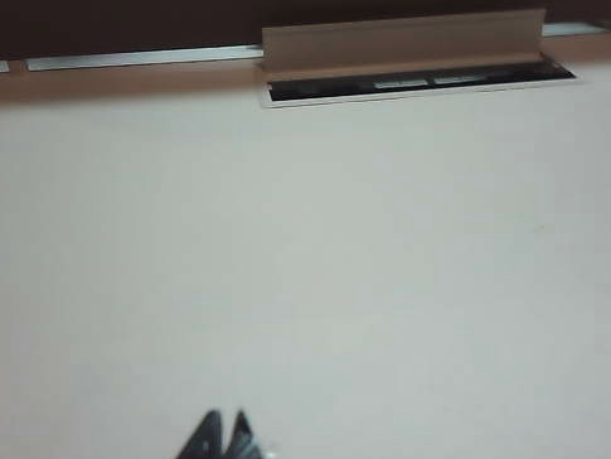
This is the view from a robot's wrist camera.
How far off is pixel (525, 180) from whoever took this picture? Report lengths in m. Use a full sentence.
Pixel (525, 180) has a depth from the camera of 0.529 m.
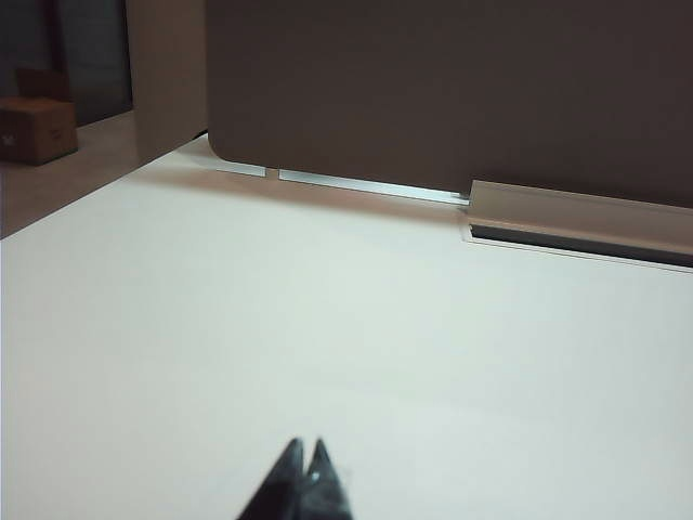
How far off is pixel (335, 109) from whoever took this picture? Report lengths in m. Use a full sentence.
Pixel (335, 109) has a depth from the camera of 0.741 m.
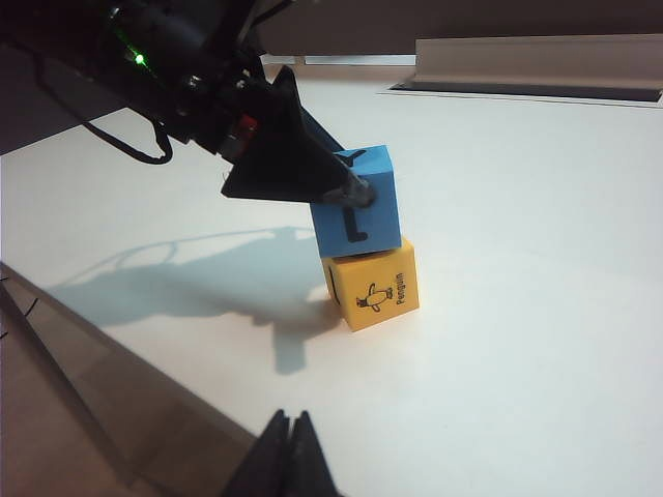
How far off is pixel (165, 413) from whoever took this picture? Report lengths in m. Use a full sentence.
Pixel (165, 413) has a depth from the camera of 1.217 m.
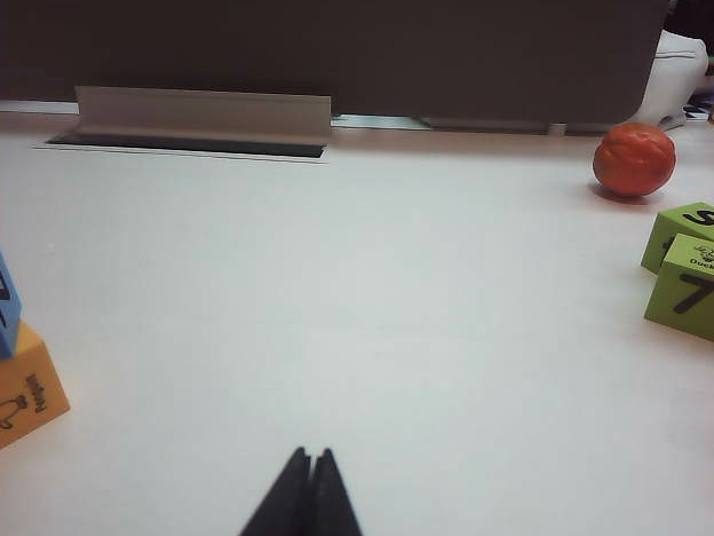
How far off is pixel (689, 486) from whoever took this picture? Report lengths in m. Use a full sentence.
Pixel (689, 486) has a depth from the camera of 0.259 m.
